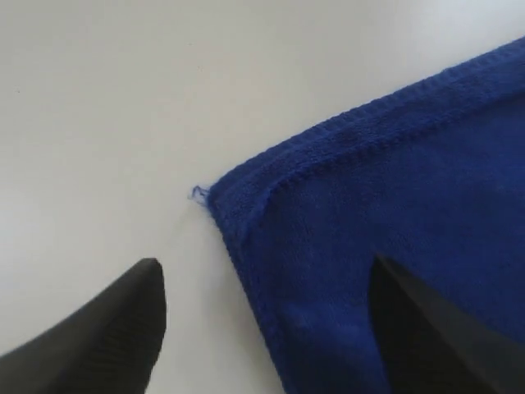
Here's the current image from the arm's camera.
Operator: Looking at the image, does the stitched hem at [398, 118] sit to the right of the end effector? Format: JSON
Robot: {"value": true}
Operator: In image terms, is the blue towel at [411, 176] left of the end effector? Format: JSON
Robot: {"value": false}
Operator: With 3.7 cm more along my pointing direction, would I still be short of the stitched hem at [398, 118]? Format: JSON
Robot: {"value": true}
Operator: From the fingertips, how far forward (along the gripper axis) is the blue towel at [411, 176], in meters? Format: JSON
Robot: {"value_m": 0.044}
